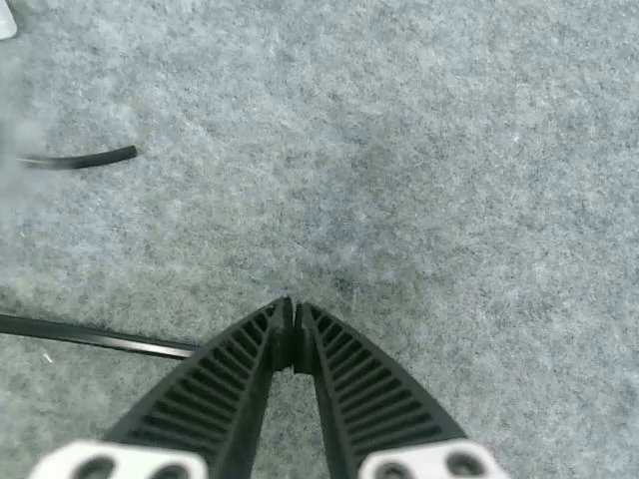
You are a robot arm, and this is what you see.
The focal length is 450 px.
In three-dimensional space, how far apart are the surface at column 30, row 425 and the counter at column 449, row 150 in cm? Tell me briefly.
roughly 18.6cm
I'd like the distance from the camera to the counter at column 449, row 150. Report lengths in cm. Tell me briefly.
Depth: 20.4cm.
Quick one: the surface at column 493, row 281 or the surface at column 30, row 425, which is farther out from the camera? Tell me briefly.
I think the surface at column 493, row 281.
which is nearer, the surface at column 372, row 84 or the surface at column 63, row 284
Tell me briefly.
Should be the surface at column 63, row 284.
